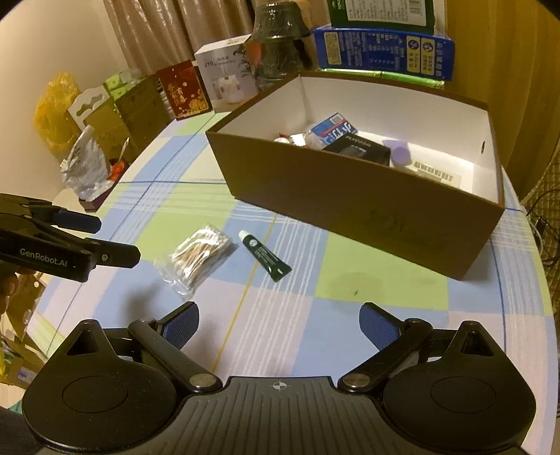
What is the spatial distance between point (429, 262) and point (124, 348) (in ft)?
0.922

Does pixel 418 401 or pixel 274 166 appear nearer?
pixel 418 401

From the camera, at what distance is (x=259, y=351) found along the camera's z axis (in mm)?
243

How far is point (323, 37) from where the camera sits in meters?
0.401

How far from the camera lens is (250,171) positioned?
31.7cm

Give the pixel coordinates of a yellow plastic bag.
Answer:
[56,112]

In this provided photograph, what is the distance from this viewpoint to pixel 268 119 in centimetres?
39.9

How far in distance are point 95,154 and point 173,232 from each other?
3.251 ft

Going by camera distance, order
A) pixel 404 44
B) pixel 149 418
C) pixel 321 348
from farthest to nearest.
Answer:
pixel 404 44 → pixel 321 348 → pixel 149 418

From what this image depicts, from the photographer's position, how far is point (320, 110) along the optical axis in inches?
17.92

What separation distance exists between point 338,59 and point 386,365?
1.822ft

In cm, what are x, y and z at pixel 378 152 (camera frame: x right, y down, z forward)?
(13.7, -12.4, 32.9)

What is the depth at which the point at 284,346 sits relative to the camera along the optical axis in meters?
0.242

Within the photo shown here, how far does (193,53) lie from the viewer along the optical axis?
50.52 inches

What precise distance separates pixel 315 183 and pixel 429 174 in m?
0.177

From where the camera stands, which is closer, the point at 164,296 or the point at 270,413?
the point at 270,413

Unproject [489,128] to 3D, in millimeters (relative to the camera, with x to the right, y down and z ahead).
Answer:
(282, -153, 241)

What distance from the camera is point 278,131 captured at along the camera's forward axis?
43.0 cm
